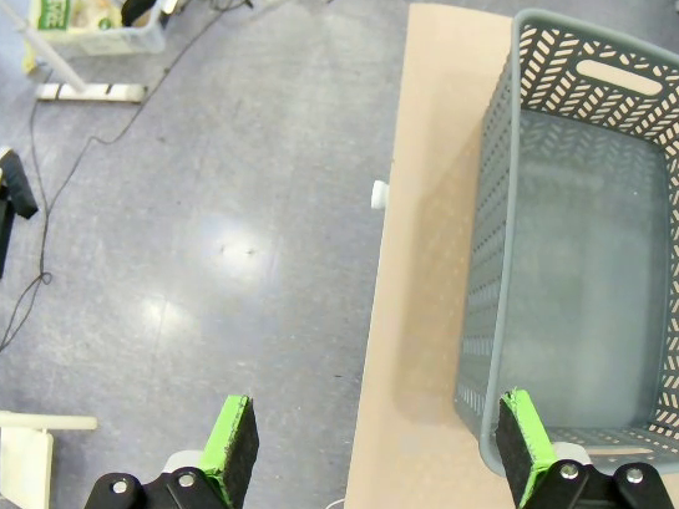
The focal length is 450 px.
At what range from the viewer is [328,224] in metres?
1.26

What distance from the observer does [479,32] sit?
1.311 feet

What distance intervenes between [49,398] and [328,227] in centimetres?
108.1

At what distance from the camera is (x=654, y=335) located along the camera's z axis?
338 millimetres

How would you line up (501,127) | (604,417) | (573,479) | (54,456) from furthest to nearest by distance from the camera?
(54,456)
(604,417)
(501,127)
(573,479)

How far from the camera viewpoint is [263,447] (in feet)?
3.83

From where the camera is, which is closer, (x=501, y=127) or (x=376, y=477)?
(x=501, y=127)

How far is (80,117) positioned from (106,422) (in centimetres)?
103.9

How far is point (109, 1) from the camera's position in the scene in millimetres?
1408

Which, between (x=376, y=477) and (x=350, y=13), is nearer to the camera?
(x=376, y=477)

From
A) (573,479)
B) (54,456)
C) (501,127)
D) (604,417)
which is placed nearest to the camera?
(573,479)

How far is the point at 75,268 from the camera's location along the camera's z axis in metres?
1.29

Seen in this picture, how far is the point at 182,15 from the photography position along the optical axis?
1433 mm

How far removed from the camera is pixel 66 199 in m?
1.33

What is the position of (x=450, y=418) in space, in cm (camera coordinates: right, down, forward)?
(8.9, 13.3, 34.2)

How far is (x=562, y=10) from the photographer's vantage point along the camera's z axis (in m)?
1.38

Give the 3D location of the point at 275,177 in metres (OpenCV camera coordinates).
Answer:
(-0.185, -0.223, 1.292)

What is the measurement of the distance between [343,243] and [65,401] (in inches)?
40.54

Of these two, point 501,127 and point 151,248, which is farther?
point 151,248

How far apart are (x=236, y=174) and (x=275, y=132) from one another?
6.85 inches

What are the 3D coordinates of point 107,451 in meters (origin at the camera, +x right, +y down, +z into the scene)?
(-0.727, 0.606, 1.189)

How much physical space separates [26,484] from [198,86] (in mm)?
1377

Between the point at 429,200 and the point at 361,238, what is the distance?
880mm
